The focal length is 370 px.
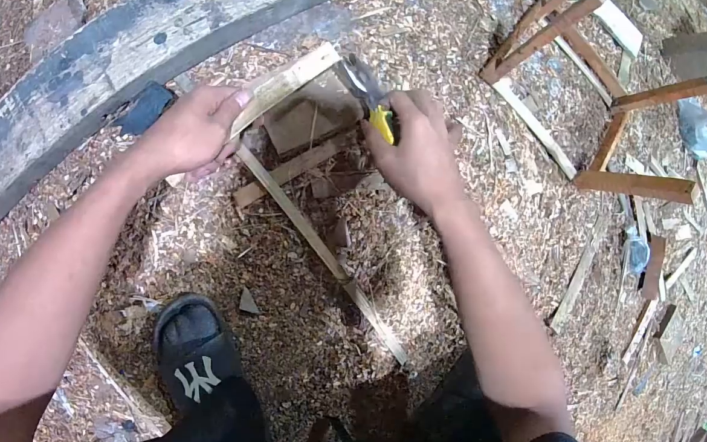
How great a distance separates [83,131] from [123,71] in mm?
101

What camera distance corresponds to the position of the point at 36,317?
0.171 meters

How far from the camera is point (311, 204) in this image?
0.455 metres

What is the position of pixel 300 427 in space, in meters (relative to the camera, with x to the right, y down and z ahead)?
(-0.070, 0.298, 0.476)

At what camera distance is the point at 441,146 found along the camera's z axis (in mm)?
366

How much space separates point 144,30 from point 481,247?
0.425m

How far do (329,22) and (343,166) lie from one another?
0.678ft

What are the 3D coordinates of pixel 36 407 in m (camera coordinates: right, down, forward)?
(-0.217, 0.123, 0.162)

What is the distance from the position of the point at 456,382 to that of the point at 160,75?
0.596 m

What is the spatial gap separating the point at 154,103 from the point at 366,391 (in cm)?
47.8

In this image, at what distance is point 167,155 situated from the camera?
0.281m

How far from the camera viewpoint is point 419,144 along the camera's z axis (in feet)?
1.193

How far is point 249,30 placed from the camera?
1.373 ft

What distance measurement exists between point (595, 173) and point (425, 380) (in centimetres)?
41.9

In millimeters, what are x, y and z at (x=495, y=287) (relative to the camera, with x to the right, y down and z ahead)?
(134, 57, 325)

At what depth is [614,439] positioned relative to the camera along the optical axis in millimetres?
689

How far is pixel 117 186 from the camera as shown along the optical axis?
245mm

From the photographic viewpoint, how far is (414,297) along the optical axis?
19.46 inches
